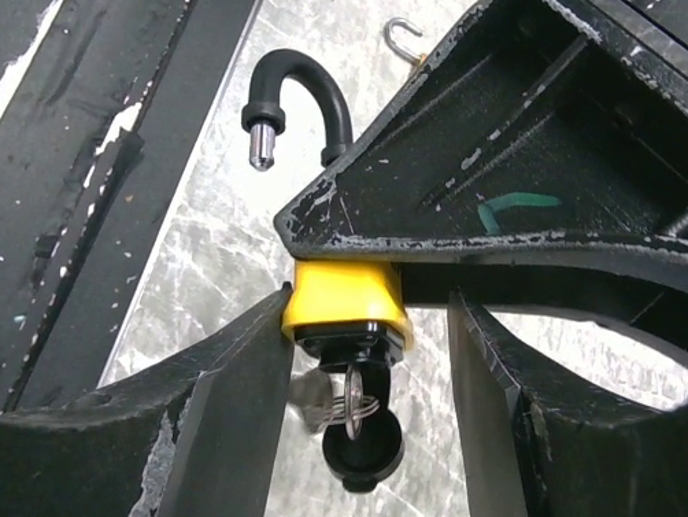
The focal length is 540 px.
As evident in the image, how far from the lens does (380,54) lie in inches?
16.63

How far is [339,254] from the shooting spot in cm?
12.7

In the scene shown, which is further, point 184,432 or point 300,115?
point 300,115

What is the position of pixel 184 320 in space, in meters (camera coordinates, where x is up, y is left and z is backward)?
(-0.038, 0.098, -0.344)

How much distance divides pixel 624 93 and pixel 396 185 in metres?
0.05

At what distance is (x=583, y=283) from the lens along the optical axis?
0.15 metres

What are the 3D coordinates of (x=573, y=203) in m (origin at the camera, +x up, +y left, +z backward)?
(0.011, -0.048, -0.109)

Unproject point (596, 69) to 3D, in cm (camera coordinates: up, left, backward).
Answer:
(3.8, -5.1, -10.4)

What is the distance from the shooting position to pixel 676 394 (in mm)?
563

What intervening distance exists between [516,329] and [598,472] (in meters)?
0.44

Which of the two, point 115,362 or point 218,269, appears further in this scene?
point 218,269

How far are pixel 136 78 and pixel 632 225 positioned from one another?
0.32 metres

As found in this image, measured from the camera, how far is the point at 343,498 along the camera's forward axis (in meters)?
0.38

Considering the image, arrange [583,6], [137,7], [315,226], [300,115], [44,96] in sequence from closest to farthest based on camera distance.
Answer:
1. [583,6]
2. [315,226]
3. [44,96]
4. [137,7]
5. [300,115]

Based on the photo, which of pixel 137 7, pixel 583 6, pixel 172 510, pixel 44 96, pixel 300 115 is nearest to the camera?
pixel 172 510

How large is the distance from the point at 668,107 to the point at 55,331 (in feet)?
1.06

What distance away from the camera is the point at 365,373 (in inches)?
5.46

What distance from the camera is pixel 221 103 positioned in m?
0.36

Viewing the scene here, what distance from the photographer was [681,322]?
0.464 ft

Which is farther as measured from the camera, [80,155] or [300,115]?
[300,115]

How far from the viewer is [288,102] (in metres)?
0.39

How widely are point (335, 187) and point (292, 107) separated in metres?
0.28

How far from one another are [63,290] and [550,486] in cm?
31.7
